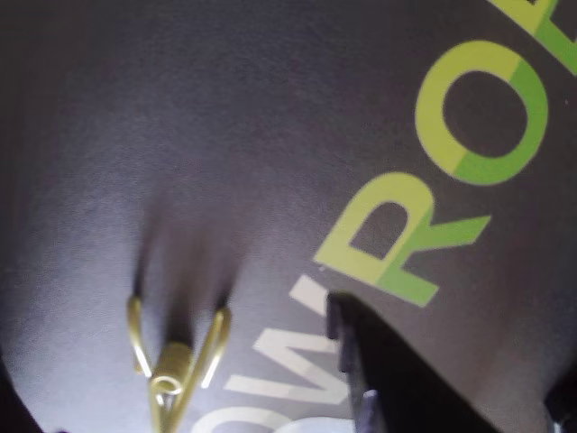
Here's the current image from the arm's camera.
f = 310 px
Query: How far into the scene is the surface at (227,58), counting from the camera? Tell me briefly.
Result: Depth: 3.6 in.
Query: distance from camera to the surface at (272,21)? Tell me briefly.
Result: About 3.5 in from the camera.
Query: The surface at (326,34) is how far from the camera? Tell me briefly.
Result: Around 3.6 in.
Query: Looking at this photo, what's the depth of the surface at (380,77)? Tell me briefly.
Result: It's roughly 3.8 in from the lens.
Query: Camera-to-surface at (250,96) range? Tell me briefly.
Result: Approximately 3.8 in.
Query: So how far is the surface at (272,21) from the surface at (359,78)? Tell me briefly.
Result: Straight line: 1.2 in.
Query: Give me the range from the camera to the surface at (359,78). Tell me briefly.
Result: Close to 3.8 in.
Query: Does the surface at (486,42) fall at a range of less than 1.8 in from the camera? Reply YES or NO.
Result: NO
